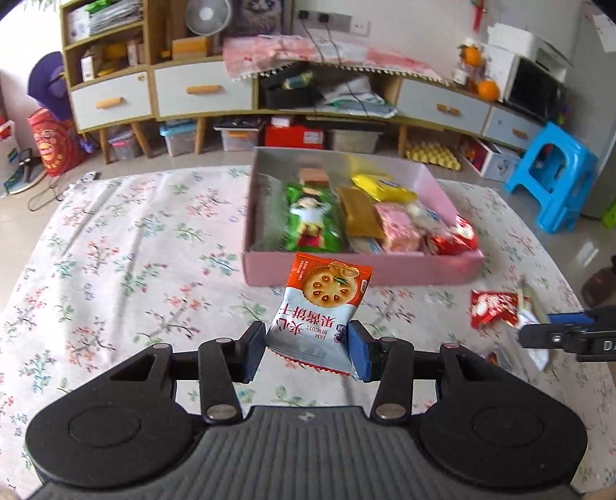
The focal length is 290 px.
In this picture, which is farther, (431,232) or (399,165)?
(399,165)

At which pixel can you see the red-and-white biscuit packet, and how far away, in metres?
(322,308), 0.155 metres

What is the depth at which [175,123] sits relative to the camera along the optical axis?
3.151ft

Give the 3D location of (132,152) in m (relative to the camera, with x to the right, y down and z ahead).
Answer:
(-0.737, -0.465, 0.996)

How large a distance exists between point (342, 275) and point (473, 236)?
21.2cm

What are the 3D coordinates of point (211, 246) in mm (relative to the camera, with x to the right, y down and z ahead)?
(-100, -16, 292)

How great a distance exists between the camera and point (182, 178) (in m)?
0.366

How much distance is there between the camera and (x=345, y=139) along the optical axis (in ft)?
3.542

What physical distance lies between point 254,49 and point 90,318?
3.154ft

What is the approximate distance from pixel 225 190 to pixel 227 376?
32.0 centimetres

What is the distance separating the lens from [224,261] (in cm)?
28.1

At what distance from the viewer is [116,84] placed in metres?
0.726

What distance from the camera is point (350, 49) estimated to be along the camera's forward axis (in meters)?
0.828

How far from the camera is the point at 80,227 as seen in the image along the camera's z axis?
11.43 inches

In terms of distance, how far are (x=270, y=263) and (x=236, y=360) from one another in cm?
14.7

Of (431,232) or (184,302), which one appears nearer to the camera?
(184,302)

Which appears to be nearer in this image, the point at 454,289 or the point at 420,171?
the point at 454,289

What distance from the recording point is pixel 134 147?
38.89 inches
